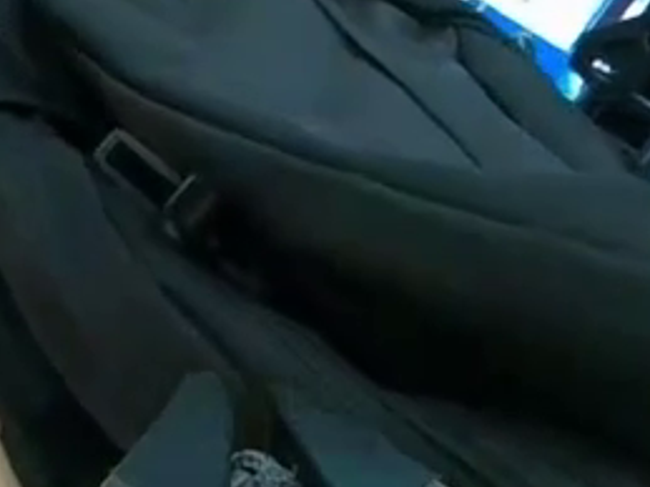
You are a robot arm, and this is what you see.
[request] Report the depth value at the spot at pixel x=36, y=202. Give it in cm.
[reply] I'd estimate 21.3 cm.
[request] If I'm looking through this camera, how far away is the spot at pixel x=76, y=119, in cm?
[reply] The depth is 24.3 cm.
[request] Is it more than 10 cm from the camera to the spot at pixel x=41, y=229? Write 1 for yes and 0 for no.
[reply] 1
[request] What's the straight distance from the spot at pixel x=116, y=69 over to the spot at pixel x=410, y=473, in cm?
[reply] Around 19.3 cm.
